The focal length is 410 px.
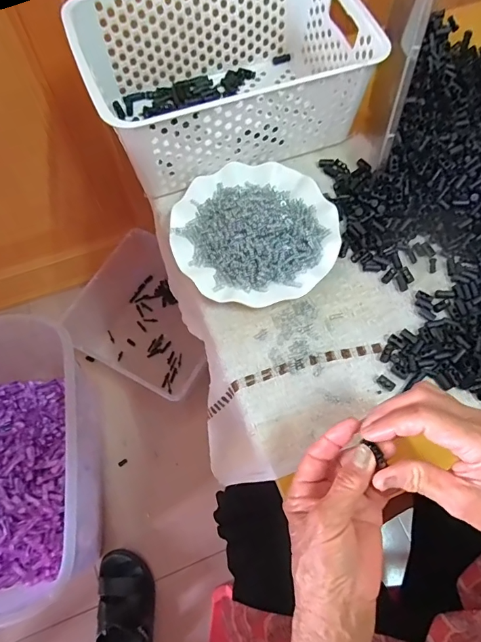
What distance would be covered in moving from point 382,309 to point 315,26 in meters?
0.38

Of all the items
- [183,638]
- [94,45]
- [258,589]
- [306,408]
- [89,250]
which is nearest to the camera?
[306,408]

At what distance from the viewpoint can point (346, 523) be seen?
27.4 centimetres

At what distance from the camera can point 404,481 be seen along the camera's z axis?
0.28 meters

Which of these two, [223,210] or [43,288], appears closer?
[223,210]

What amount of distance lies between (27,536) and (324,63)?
2.899 ft

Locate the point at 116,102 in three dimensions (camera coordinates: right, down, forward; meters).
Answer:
(-0.159, -0.277, 0.571)

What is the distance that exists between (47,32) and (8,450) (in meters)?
0.67

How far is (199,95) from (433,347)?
0.43 m

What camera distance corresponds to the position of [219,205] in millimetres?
474

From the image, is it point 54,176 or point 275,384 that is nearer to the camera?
point 275,384

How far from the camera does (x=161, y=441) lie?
2.855 ft

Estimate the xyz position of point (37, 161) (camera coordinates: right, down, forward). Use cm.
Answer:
(-33.2, -25.7, 71.7)

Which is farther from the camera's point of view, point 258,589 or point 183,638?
point 183,638

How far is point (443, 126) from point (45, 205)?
661 mm

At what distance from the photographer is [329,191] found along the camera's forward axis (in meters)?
0.52

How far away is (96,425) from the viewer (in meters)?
0.86

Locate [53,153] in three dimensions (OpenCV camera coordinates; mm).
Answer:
(-304, -268, 717)

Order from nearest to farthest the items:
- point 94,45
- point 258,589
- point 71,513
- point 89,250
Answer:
point 258,589 → point 94,45 → point 71,513 → point 89,250

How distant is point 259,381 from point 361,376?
0.343 ft

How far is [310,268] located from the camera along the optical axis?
17.77 inches

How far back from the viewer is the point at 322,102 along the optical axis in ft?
1.56

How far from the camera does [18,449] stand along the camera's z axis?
0.77m
